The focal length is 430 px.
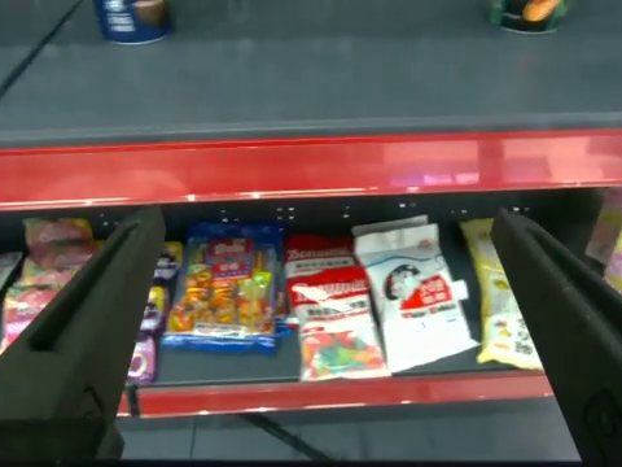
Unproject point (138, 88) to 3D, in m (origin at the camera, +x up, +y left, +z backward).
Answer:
(0.111, 0.134, -0.324)

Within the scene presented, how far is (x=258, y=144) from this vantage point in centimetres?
28.3

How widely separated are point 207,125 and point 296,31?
18.0 cm

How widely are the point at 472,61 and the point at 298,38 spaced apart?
15.6 centimetres

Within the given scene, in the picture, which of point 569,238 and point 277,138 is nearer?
point 277,138

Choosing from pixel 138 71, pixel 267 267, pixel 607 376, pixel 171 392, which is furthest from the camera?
pixel 267 267

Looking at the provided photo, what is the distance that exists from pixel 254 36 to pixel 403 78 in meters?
0.152

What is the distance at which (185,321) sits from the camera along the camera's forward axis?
0.610 m

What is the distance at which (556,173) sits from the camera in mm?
303

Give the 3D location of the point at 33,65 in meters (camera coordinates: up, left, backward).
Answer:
(0.142, 0.236, -0.353)

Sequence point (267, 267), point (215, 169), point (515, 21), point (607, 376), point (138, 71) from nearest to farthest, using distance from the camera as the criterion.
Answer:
point (607, 376), point (215, 169), point (138, 71), point (515, 21), point (267, 267)

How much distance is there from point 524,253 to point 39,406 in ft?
0.364

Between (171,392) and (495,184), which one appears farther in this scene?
(171,392)

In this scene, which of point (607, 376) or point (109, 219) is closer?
point (607, 376)

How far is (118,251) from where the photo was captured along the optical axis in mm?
105

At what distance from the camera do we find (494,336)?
62.1cm

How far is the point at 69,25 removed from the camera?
1.368ft

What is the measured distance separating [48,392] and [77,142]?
0.253 m

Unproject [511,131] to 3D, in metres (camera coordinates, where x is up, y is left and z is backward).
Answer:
(0.070, -0.138, -0.295)

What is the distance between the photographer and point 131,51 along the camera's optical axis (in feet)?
1.232

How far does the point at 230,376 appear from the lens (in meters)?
0.583

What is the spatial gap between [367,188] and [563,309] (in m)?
0.210

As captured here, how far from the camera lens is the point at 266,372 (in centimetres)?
58.9
